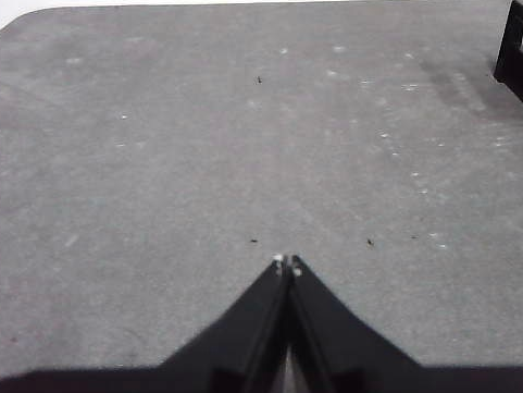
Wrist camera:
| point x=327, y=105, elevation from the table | 0.0 centimeters |
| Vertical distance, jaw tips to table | 11.4 centimeters |
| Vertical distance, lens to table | 21.2 centimeters |
